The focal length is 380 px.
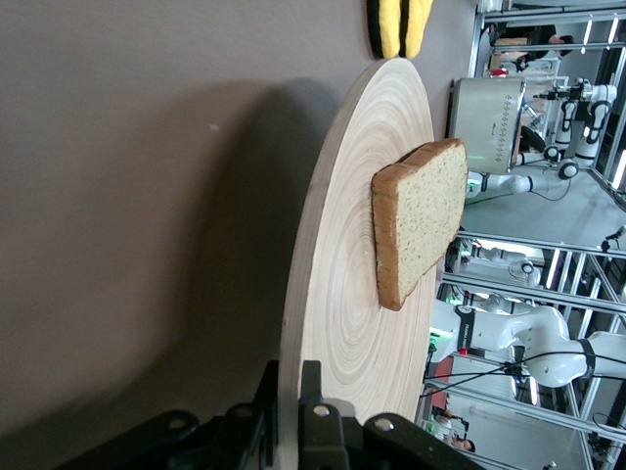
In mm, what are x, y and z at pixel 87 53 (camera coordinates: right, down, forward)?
(-68, -55, 112)

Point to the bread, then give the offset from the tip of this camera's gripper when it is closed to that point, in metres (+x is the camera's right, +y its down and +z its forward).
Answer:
(421, 220), offset (0.087, -0.076, 0.111)

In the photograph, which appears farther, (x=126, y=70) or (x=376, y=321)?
(x=376, y=321)

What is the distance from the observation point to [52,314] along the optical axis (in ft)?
0.370

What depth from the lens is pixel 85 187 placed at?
0.384ft

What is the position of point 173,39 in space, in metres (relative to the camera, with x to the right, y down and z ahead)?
(-0.053, -0.074, 0.140)

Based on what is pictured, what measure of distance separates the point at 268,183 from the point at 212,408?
0.126 metres

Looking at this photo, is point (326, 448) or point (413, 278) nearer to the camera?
point (326, 448)

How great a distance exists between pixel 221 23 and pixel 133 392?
157mm

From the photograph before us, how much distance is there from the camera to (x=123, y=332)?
0.138m

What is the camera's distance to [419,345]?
1.156 ft

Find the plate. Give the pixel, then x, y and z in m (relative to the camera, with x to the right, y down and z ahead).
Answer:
(333,294), at (0.009, 0.030, 0.210)

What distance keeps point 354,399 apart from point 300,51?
0.734 ft

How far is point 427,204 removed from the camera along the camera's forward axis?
27.8cm

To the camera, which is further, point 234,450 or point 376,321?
point 376,321

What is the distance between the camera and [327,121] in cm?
28.3

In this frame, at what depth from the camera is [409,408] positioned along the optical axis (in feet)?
1.081

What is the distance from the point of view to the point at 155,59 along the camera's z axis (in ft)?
0.440

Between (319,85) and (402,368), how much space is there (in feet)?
0.786
